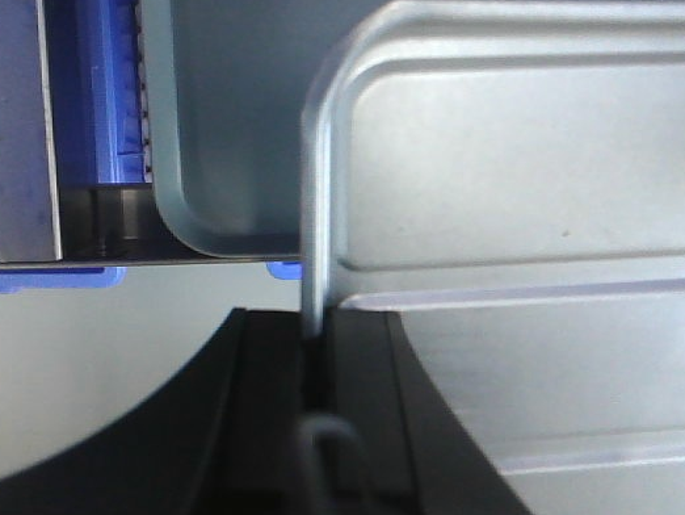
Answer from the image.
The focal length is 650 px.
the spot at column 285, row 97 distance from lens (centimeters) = 29
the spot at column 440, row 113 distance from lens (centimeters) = 13
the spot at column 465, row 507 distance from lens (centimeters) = 7
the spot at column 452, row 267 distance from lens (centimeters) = 14
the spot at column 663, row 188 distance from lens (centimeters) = 15
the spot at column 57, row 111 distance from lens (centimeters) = 26
